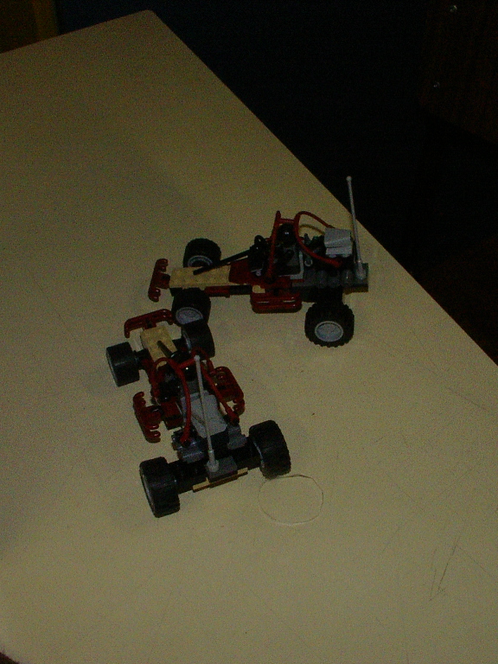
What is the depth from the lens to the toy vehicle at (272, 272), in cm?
59.4
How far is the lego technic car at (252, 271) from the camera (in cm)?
59.4
